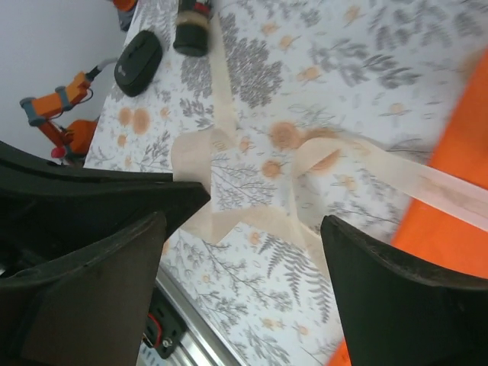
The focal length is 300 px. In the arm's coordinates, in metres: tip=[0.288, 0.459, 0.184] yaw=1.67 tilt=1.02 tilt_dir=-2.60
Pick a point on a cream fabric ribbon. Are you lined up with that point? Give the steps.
Cream fabric ribbon: pixel (443, 191)
Spot straight below the gripper: (344, 203)
Gap right in the picture ≈ 0.081 m
Gap up in the picture ≈ 0.014 m
Picture right, in the arm's axes = (cos(yaw), sin(yaw)) = (cos(1.67), sin(1.67)) = (-0.099, 0.995)
Picture up, in the arm's axes = (-sin(yaw), cos(yaw)) = (-0.995, -0.099)
Move = gap right × picture right + gap up × picture up = 0.081 × (-0.099, 0.995) + 0.014 × (-0.995, -0.099) = (-0.022, 0.079) m
Goal = tip + move = (0.288, 0.459) + (-0.022, 0.079) = (0.266, 0.538) m
Distance to move = √((-0.022)² + 0.079²) = 0.082 m
Lined up (within 0.02 m)? 0.082 ≥ 0.02, so no
